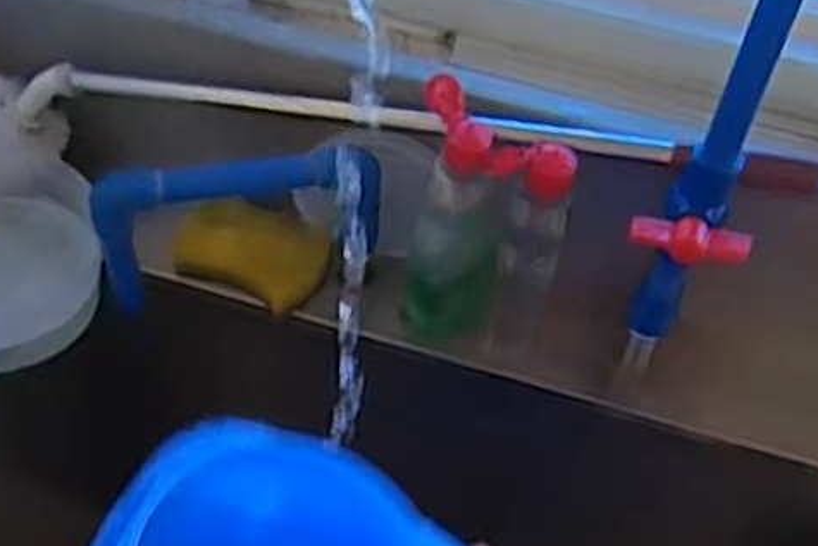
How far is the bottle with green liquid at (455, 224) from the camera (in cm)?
67.1
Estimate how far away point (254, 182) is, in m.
0.664
